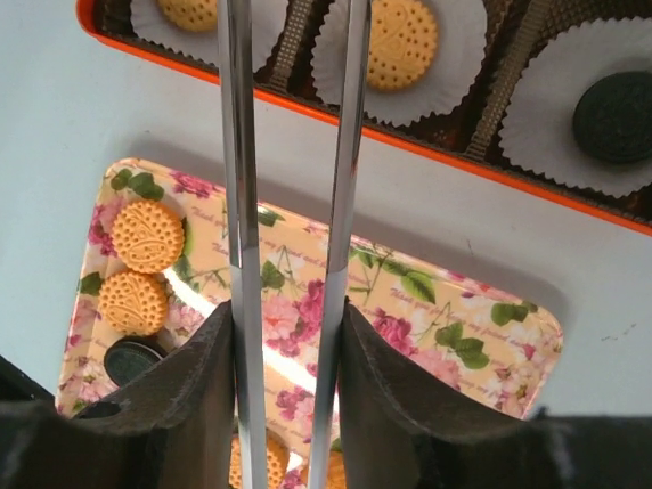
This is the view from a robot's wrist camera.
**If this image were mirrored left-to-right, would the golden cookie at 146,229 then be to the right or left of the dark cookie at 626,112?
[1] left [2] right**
[2] right

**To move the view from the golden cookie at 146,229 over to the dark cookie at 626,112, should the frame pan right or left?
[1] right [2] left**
[1] right

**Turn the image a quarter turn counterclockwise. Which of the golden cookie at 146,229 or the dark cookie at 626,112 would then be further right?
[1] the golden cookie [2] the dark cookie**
[1] the golden cookie

